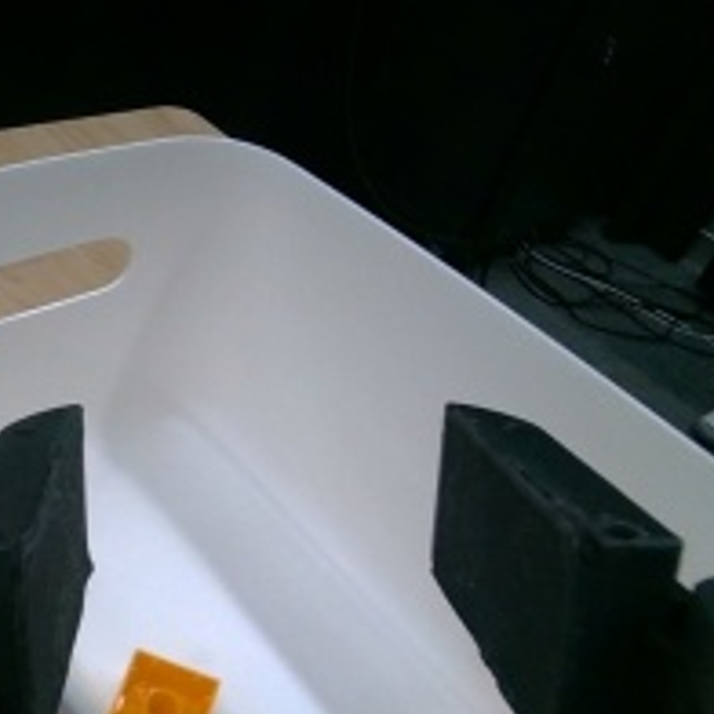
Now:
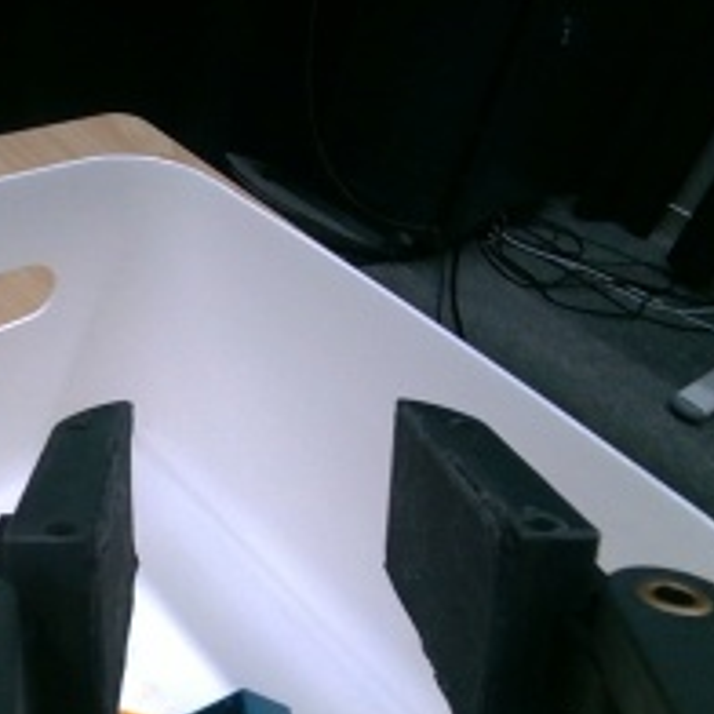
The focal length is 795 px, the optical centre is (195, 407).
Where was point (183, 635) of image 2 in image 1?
[230, 599]
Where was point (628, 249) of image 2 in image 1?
[657, 273]
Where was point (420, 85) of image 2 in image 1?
[459, 98]
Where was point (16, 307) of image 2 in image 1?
[73, 287]
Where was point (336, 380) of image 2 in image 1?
[399, 362]
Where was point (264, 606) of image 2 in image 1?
[311, 581]
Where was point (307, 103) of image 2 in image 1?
[345, 111]
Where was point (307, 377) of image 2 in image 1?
[370, 358]
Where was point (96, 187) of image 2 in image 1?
[176, 166]
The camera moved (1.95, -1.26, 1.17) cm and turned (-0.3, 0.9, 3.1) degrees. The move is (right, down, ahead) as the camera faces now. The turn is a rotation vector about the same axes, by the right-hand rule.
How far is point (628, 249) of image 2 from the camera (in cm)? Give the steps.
Match in image 1: (657, 273)
Lens distortion: small
With the camera's turn undone = (657, 273) rotated by (0.3, -0.9, -3.1) degrees = (633, 246)
Shift in x = 633 - 628 = 5 px, too small to triangulate
Depth by eye: about 206.1 cm
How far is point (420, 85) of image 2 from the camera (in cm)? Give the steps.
Match in image 1: (459, 98)
Lens distortion: small
With the camera's turn undone = (459, 98) rotated by (0.3, -0.9, -3.1) degrees = (429, 81)
Shift in x = 429 - 420 = 9 px, too small to triangulate
Depth by eye: about 153.0 cm
